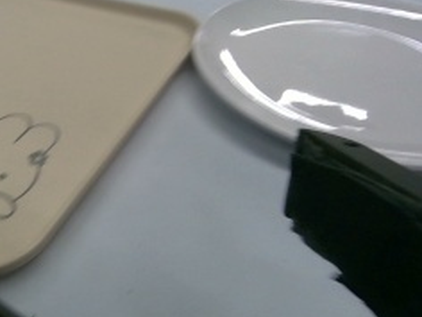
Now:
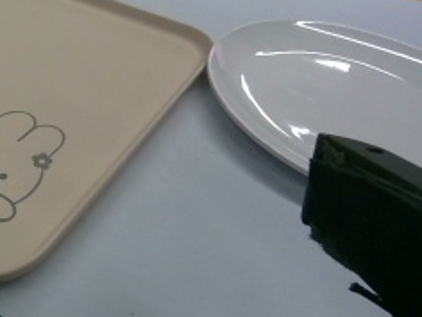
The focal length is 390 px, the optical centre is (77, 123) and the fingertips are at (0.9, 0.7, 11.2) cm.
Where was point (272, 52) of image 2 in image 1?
[259, 26]
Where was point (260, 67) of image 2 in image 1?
[247, 42]
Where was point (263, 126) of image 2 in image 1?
[252, 102]
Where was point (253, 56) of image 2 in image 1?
[239, 32]
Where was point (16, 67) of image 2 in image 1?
[10, 72]
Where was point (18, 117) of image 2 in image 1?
[14, 120]
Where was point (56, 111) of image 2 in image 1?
[49, 110]
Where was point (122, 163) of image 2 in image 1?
[113, 152]
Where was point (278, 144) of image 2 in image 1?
[266, 118]
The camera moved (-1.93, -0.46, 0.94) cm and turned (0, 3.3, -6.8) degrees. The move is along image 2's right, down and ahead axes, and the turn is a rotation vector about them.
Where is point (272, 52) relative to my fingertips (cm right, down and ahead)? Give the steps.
Same point in image 1: (259, 26)
Lens distortion: small
Corrected for the turn = (259, 26) rotated by (0, -3.3, 6.8) degrees = (242, 49)
Shift in x = 242 - 272 = -30 px
Pixels from centre = 242 - 77 = 165 px
Depth = (focal length × move right - pixels from centre × move ahead) / shift = (390 × (-1.93) - 165 × 0.94) / (-30) = (-752.7 - 155.1) / (-30) = -907.8 / (-30) = 30.3 cm
Right of the camera = (x - centre x) × depth / focal length = (272 - 77) × 30.3 / 390 = 15.2 cm
Down from the camera = (y - centre y) × depth / focal length = (52 - 123) × 30.3 / 390 = -5.5 cm
From the fingertips = (right, down, depth) - fingertips = (15.2, -5.5, 30.3) - (0.9, 0.7, 11.2) = (14.3, -6.2, 19.1) cm
Between the fingers? no
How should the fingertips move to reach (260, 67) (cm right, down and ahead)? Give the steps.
Same point in image 1: (247, 42)
Lens distortion: small
Corrected for the turn = (247, 42) rotated by (0, -3.3, 6.8) degrees = (229, 63)
Shift in x = 229 - 260 = -31 px
Pixels from centre = 229 - 77 = 152 px
Depth = (focal length × move right - pixels from centre × move ahead) / shift = (390 × (-1.93) - 152 × 0.94) / (-31) = (-752.7 - 142.88) / (-31) = -895.58 / (-31) = 28.9 cm
Right of the camera = (x - centre x) × depth / focal length = (260 - 77) × 28.9 / 390 = 13.6 cm
Down from the camera = (y - centre y) × depth / focal length = (67 - 123) × 28.9 / 390 = -4.1 cm
From the fingertips = (right, down, depth) - fingertips = (13.6, -4.1, 28.9) - (0.9, 0.7, 11.2) = (12.7, -4.8, 17.7) cm
Between the fingers? no
